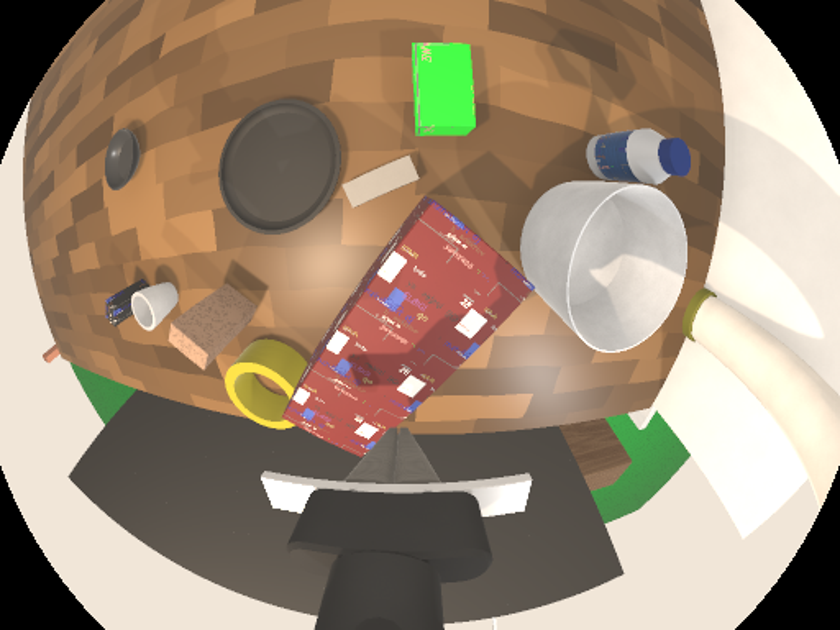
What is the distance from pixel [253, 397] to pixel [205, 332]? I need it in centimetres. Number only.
13.7
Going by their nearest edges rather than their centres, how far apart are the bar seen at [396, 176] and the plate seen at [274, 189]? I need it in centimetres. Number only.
0.7
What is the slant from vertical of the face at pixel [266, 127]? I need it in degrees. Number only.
89
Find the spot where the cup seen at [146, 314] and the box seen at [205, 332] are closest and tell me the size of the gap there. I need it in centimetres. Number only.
7.2
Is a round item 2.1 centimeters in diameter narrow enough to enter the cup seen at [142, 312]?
Yes.
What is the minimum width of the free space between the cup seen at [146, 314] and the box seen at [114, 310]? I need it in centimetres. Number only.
1.7
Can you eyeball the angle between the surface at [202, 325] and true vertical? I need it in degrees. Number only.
0
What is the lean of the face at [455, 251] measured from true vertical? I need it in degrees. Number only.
90
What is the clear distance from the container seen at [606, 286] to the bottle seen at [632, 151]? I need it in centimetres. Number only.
0.9
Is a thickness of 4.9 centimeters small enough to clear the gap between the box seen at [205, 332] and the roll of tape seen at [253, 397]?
No.
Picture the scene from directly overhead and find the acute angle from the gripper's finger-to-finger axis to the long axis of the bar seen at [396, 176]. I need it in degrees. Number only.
21
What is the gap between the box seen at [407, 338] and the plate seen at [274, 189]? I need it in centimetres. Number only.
6.7
